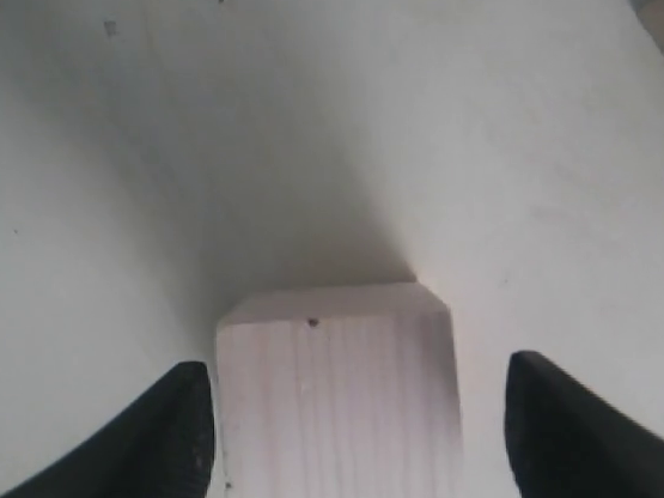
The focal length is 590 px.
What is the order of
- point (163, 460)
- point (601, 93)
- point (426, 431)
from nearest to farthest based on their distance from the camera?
point (163, 460) → point (426, 431) → point (601, 93)

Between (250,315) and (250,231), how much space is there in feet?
0.150

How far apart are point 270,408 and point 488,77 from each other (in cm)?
10.7

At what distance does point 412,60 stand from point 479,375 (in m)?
0.096

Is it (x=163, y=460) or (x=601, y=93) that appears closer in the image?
(x=163, y=460)

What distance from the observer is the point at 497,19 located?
0.162m

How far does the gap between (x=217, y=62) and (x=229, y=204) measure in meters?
0.040

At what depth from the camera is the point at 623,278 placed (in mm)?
167

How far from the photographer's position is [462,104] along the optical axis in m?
0.164

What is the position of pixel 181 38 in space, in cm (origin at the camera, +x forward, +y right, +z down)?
(16.6, -4.2, -5.9)

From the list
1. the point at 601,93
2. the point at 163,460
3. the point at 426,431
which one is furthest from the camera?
the point at 601,93

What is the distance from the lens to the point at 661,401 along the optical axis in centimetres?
16.9

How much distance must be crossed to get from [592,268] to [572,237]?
0.035ft

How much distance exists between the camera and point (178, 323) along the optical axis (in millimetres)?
173

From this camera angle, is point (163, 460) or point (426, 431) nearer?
point (163, 460)

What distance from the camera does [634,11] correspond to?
0.159 meters

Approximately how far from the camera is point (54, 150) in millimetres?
170

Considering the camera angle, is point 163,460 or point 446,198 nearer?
point 163,460

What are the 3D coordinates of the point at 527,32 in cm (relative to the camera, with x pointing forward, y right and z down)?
(16.2, 5.4, -6.0)

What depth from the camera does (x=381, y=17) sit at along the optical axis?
16.3cm

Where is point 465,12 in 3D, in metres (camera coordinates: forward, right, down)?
(0.162, 0.037, -0.066)

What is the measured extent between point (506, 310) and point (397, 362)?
0.208ft

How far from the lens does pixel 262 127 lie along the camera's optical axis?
0.167 m
